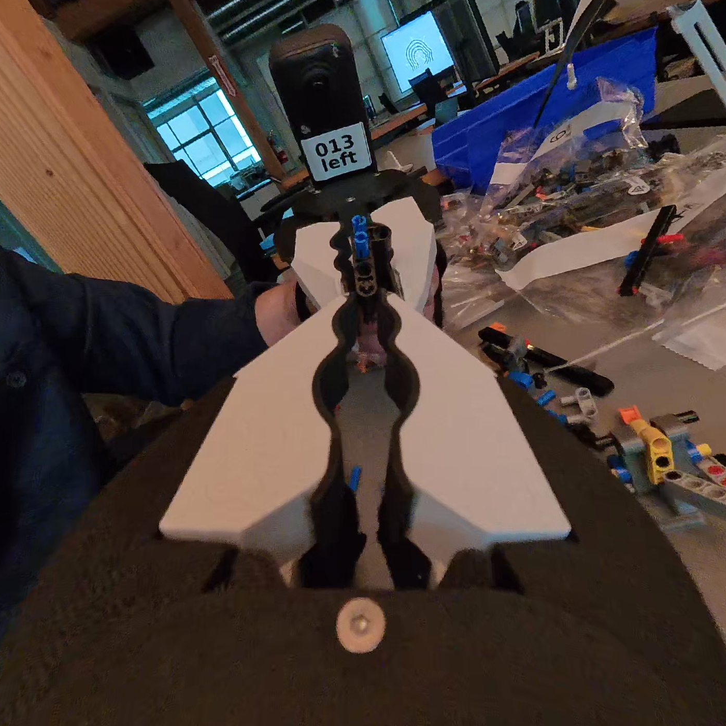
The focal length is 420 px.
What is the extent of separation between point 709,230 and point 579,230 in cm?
8.9

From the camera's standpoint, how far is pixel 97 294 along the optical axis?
39.6cm

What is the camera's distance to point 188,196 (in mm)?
1425

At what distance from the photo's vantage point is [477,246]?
434 mm

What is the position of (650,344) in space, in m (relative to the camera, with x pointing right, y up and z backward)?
(0.174, 0.013, -0.249)

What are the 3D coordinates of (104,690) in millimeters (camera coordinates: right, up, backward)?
(-27, -34, -47)

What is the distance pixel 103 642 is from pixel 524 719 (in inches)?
1.91

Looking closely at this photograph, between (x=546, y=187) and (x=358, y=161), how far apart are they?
319 mm

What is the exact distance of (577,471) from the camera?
7.4 centimetres

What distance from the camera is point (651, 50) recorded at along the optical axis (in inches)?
20.98

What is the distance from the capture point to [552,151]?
484 millimetres

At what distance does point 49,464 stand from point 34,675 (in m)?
0.37

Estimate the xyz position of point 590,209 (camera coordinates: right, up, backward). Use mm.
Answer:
(193, 131, -341)

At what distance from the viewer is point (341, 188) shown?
256 millimetres

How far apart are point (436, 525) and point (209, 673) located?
3.7 centimetres

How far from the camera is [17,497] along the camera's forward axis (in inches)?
12.93

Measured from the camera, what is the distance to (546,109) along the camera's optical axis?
21.60 inches

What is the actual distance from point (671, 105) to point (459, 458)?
748 mm
